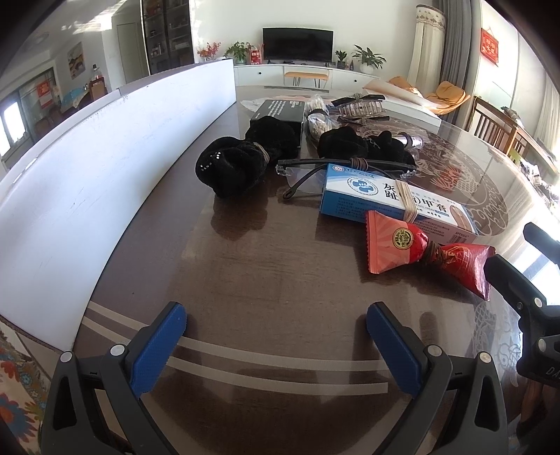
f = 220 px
- I need the actual distance from the spot at <406, 235> to the spot at <259, 326>, not the on-screen one.
- roughly 4.0 in
- What's the z-distance of the spot at <217, 383> from the camera?
- roughly 3.4 in
- I'd like the distance from the camera to the spot at <305, 411>.
- roughly 3.1 in
- What distance is the spot at <388, 276> from the camera at?
- roughly 4.9 in
